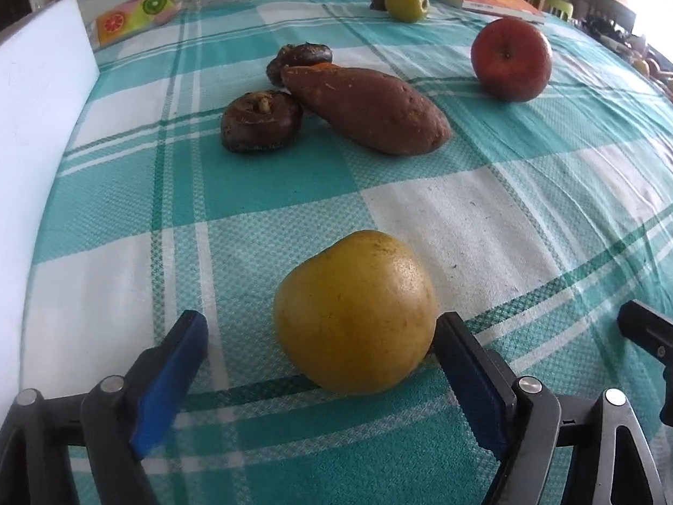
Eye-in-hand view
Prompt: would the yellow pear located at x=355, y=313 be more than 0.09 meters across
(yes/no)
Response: No.

